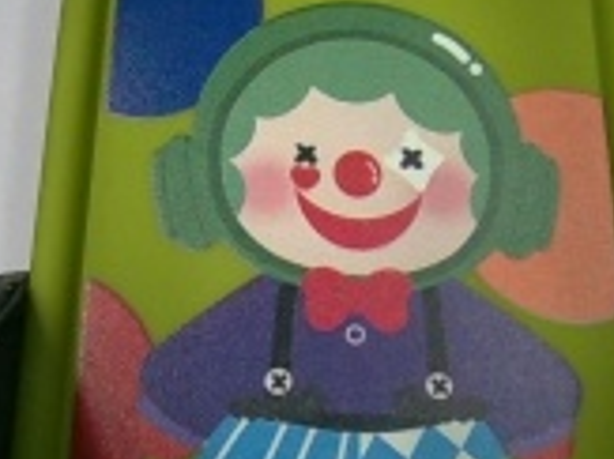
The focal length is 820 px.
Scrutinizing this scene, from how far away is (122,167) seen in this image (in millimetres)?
89

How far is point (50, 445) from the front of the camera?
0.078 metres

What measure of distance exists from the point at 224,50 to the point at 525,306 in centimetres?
4.4

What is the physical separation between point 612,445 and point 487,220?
0.084 ft

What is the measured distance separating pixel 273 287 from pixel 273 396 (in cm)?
1.1

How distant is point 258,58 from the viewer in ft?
0.307

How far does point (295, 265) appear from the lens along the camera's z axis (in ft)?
0.280

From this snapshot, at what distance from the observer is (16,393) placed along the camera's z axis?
0.258ft

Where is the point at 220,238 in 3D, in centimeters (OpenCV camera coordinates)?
(-0.9, 0.1, 8.6)

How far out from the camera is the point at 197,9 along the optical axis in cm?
9.6

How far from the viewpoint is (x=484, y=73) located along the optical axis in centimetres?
9.4

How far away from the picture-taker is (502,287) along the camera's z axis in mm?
86

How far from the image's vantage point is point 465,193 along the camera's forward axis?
0.089 m

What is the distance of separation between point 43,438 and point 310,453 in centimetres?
2.6

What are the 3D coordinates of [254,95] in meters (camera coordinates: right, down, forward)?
(-0.006, -0.015, 0.092)

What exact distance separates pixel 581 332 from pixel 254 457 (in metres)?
0.036

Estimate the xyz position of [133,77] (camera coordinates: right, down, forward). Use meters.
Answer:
(-0.020, -0.017, 0.093)
